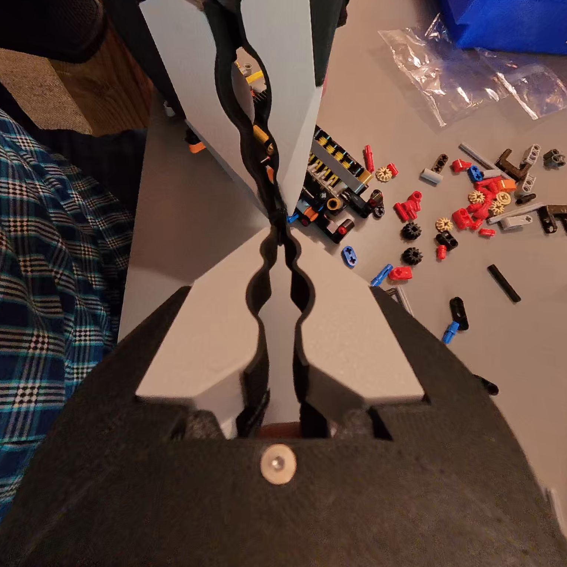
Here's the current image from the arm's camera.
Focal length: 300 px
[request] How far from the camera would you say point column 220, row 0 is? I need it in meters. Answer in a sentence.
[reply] The estimated depth of point column 220, row 0 from the camera is 0.111m.
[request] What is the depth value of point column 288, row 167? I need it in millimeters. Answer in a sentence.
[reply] The estimated depth of point column 288, row 167 from the camera is 133mm.
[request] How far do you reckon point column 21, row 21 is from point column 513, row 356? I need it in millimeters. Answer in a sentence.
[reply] The Euclidean distance from point column 21, row 21 to point column 513, row 356 measures 448mm.
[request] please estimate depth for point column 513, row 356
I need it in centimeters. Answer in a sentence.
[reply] The range from the camera to point column 513, row 356 is 21.4cm.
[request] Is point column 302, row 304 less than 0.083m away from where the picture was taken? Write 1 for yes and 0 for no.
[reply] 0
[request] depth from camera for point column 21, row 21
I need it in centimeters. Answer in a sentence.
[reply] Measured from the camera, point column 21, row 21 is 21.6cm away.
